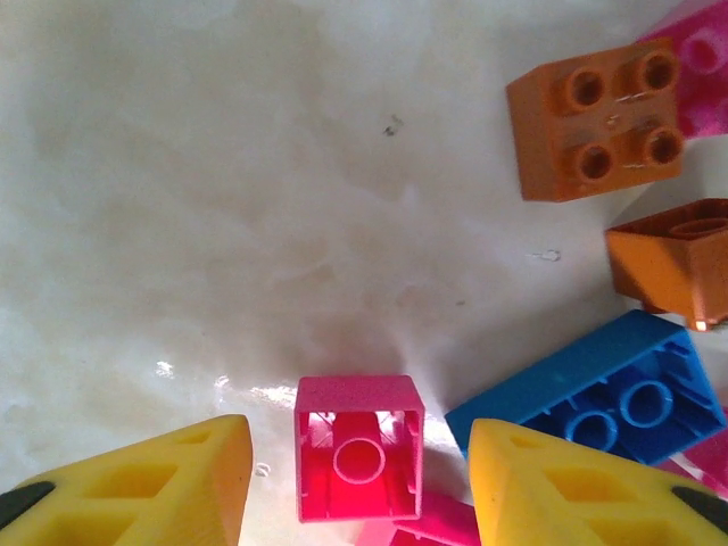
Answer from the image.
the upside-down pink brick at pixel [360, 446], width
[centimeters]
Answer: About 3.1 cm across.
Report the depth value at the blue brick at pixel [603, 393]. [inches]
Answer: Estimated at 4.7 in.
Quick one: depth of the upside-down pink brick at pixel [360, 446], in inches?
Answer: It's about 4.6 in away.
